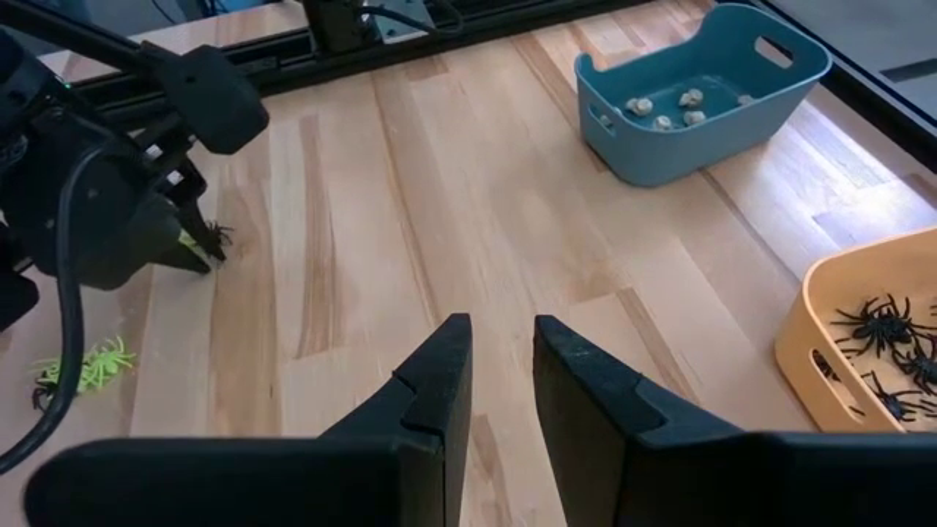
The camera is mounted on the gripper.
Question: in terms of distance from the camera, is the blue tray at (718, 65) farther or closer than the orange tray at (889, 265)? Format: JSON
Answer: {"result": "farther"}

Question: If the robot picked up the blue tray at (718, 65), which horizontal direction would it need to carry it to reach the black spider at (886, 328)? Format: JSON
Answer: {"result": "right"}

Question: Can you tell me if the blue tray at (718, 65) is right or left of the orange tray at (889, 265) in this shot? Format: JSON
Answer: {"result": "left"}

